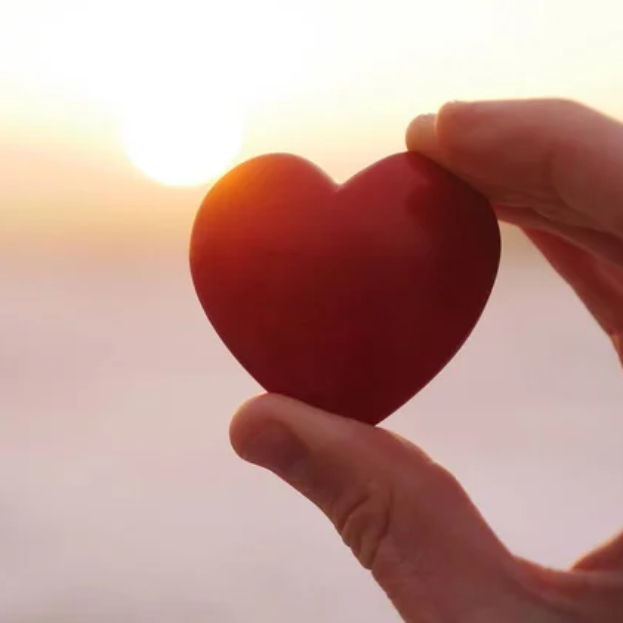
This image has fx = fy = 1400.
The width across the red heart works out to 0.058 m.
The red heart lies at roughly 0.266 m from the camera.
